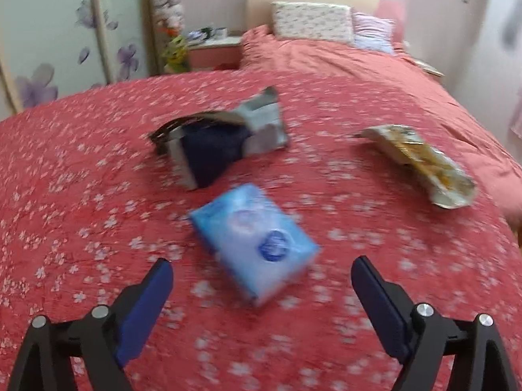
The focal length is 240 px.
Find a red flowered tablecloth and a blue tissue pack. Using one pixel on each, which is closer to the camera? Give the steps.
Red flowered tablecloth: at (66, 197), depth ≈ 18.3 cm
Blue tissue pack: at (255, 242), depth ≈ 14.0 cm
Compare the depths: 14.0 < 18.3
Closer: blue tissue pack
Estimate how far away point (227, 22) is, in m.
1.684
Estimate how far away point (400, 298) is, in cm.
7.6
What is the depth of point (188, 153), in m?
0.169
